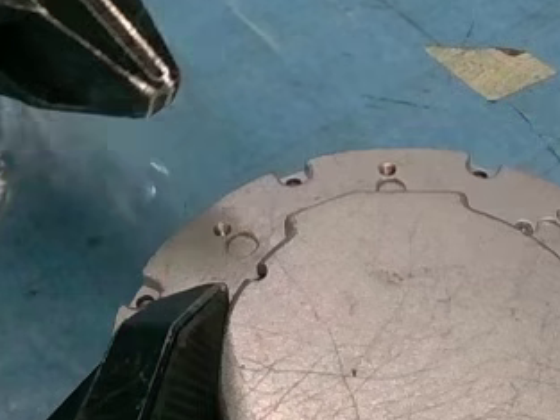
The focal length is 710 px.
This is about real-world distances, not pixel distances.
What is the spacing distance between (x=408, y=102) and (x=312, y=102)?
26mm

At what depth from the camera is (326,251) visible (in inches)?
4.13

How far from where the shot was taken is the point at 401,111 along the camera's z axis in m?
0.188

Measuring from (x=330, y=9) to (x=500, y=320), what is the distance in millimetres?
144

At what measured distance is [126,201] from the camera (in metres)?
0.172

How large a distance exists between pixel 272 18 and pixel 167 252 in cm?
12.0

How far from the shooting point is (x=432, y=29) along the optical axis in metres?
0.210

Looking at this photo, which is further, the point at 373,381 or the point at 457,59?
the point at 457,59

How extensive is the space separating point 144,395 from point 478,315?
1.85 inches

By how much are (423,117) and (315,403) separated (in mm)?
116

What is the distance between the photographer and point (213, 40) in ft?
0.678

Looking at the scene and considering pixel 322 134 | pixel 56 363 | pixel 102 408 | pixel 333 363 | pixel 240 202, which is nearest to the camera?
pixel 102 408

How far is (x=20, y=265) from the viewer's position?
0.164 meters

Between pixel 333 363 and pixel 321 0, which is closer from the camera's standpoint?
pixel 333 363

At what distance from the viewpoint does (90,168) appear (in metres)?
0.178

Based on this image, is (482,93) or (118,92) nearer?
(118,92)

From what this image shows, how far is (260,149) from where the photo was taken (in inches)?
7.06

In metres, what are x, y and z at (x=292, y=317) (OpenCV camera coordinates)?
(0.002, 0.015, 0.098)

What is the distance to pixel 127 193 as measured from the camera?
17.3 cm

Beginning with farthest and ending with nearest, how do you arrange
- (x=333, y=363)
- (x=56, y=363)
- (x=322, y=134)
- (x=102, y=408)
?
(x=322, y=134)
(x=56, y=363)
(x=333, y=363)
(x=102, y=408)

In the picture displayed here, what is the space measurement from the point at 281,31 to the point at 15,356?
0.117m

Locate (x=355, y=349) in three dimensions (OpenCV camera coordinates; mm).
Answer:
(10, 18, 93)

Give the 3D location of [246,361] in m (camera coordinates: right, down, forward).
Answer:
(-0.004, 0.020, 0.093)
